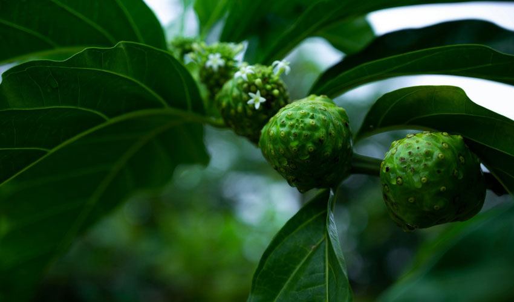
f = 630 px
Does the green bumpy fruit located at [431, 180] stretch wider than 6.9 cm? Return a boolean. false
The green leaf located at [349, 35] — depth? Round it. Answer in a sentence. The camera's distance to the green leaf located at [349, 35] comes out to 38 cm.
Could you estimate how far the plant stem located at [365, 165] is from the camera? Round it. Answer in a sentence. The scene depth at the plant stem located at [365, 165] is 27 cm.
